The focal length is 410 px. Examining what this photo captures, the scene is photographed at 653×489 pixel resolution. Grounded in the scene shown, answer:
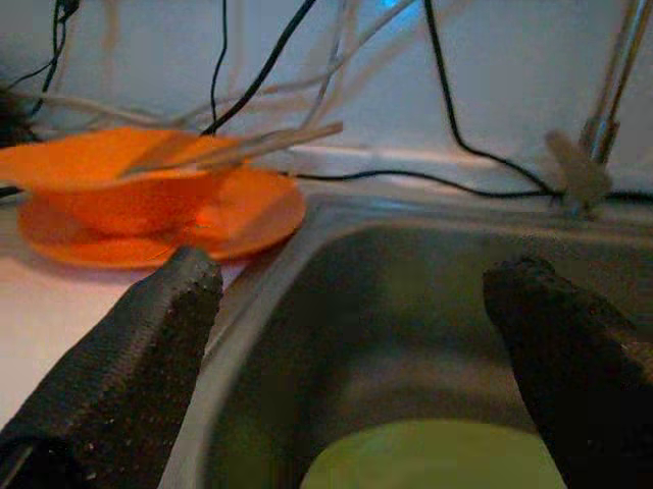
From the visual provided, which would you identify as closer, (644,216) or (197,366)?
(197,366)

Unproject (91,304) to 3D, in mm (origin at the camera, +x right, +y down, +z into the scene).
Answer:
(-141, 38, 243)

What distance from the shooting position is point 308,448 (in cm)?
31.9

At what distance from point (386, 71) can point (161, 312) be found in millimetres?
411

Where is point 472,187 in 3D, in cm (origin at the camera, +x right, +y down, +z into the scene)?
(15.8, -5.7, 44.9)

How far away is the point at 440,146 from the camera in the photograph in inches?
17.76

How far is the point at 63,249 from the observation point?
0.946 ft

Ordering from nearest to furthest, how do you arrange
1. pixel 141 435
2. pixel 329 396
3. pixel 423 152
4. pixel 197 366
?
pixel 141 435, pixel 197 366, pixel 329 396, pixel 423 152

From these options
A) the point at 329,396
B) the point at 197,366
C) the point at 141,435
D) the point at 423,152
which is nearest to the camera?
the point at 141,435

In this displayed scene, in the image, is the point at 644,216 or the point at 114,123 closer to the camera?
the point at 644,216

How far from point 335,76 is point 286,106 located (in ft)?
0.216

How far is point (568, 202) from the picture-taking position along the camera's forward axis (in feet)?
1.285

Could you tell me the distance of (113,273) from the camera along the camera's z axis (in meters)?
0.275

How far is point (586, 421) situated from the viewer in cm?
6.8

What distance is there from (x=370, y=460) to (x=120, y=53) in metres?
0.511

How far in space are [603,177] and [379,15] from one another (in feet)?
0.837

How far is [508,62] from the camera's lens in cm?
39.6

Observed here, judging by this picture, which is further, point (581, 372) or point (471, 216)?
point (471, 216)

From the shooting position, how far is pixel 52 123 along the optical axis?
21.30 inches

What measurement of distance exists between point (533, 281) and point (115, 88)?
55.4 cm

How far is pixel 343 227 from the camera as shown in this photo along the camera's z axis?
37.3 centimetres

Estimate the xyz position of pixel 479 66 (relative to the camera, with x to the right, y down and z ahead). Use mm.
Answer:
(148, -171, 402)

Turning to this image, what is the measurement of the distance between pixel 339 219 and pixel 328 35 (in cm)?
19.1
